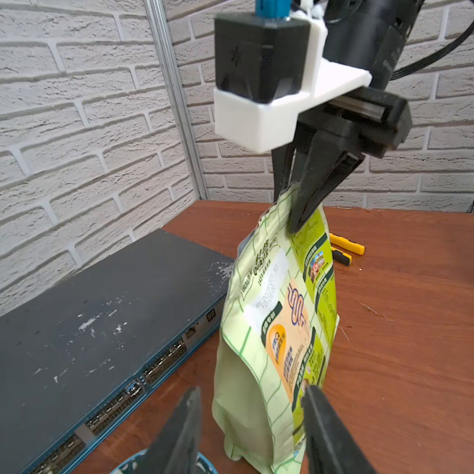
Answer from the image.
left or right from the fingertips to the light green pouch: Right
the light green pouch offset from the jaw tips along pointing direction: 8.9 cm
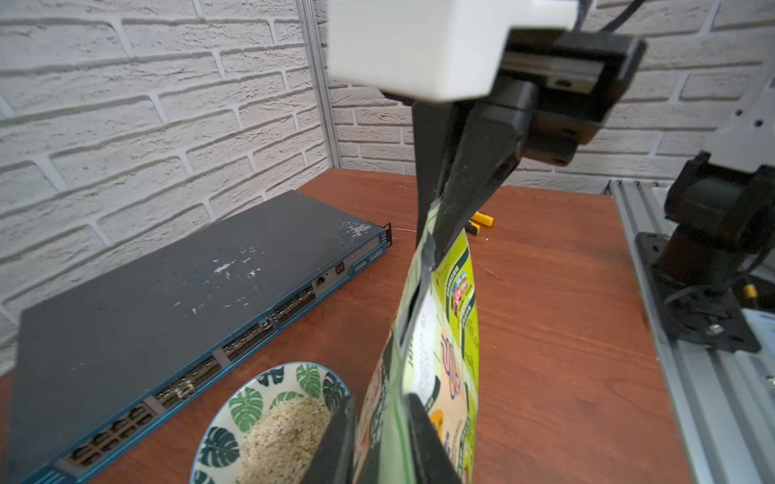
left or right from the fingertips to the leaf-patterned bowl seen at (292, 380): Left
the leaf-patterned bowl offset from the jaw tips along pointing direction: 11.2 cm
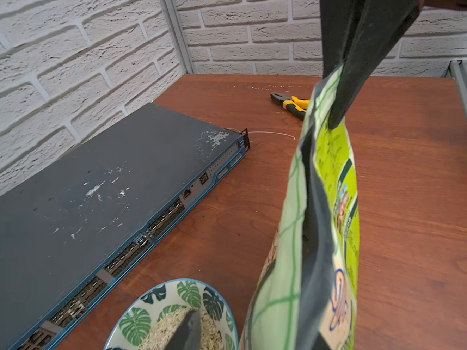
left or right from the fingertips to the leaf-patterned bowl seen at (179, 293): Left
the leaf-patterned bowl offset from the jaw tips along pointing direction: 10.8 cm
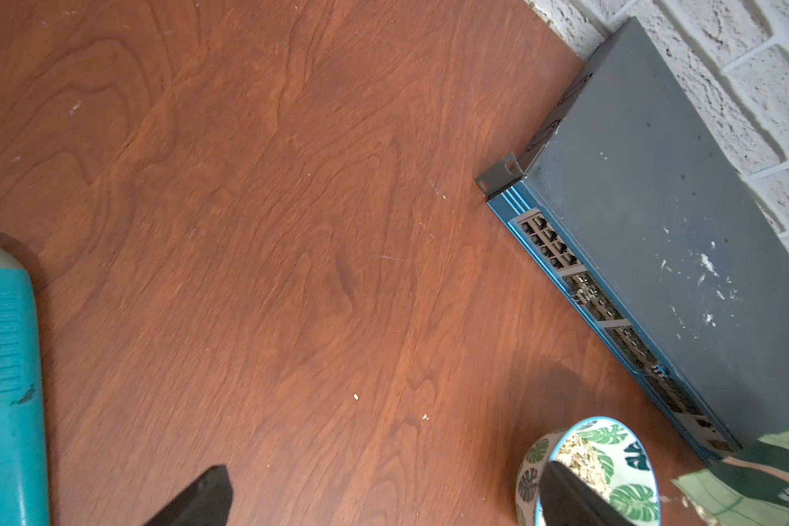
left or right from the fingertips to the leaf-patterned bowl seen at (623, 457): Right
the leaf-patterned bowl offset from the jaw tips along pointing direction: 10.7 cm
